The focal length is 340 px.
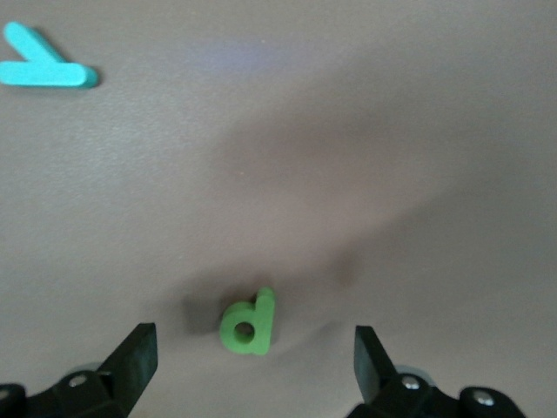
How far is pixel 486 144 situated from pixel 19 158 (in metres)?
0.20

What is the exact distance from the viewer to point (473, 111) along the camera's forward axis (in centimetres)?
14.0

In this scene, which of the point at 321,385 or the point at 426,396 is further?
the point at 321,385

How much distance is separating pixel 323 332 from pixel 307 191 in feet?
0.23

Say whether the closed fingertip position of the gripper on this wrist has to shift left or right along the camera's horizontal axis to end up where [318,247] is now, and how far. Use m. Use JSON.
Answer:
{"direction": "right", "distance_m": 0.028}

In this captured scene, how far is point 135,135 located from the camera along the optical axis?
5.63 inches

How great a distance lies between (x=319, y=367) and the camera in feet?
0.56

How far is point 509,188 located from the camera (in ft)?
0.48

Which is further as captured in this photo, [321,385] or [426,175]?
[321,385]

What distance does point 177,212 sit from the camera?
15.1 cm

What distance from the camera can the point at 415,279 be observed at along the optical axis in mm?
159

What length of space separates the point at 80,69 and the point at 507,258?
0.20 meters

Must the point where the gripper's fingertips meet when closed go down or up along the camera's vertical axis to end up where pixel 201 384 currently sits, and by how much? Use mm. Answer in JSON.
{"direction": "down", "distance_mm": 31}

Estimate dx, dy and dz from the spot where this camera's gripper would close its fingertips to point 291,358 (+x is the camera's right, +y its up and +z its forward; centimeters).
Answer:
(1.7, -1.5, 0.6)

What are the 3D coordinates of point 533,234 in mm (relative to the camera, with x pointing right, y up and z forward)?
(116, -11, 153)

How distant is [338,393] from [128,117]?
16.8cm

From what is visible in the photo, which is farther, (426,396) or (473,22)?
(473,22)

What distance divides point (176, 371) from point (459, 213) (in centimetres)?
15.9

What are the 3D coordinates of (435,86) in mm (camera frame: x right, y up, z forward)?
(64, 51, 137)

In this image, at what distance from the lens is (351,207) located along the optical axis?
0.493ft

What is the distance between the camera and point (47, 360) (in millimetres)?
171

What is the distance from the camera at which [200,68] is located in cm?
13.6

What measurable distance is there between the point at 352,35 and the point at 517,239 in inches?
4.60

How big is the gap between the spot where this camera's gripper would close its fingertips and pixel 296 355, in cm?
2.4

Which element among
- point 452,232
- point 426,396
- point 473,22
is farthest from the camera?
point 452,232

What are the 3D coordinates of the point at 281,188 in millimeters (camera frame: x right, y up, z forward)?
(0, 10, 148)

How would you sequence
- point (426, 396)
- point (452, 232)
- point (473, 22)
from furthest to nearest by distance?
1. point (452, 232)
2. point (473, 22)
3. point (426, 396)
